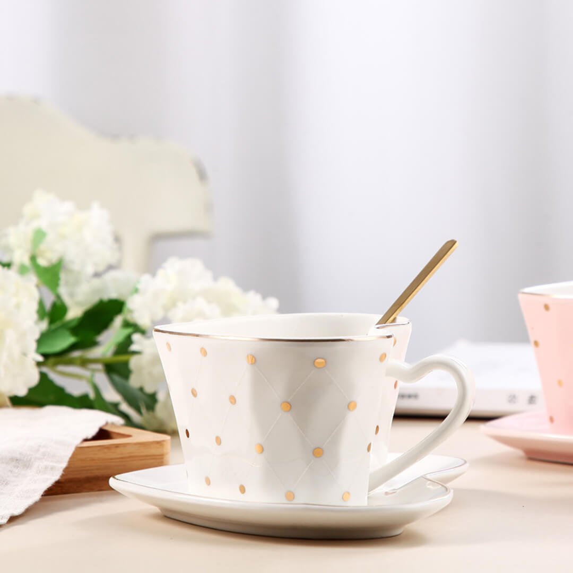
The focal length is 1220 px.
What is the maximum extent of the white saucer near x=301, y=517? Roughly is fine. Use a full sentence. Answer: Physically, the white saucer near x=301, y=517 is about 14cm in length.
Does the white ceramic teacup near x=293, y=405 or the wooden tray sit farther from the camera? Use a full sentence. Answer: Between the white ceramic teacup near x=293, y=405 and the wooden tray, the object deeper in the scene is the wooden tray.
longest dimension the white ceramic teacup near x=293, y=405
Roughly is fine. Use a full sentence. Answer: At full length, the white ceramic teacup near x=293, y=405 measures close to 12cm.
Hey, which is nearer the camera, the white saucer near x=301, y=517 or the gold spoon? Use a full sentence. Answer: For the white saucer near x=301, y=517 versus the gold spoon, closer to the camera is the white saucer.
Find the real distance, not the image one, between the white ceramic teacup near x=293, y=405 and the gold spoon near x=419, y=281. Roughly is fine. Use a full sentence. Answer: In the real scene, the white ceramic teacup near x=293, y=405 and the gold spoon near x=419, y=281 are separated by 10cm, point to point.
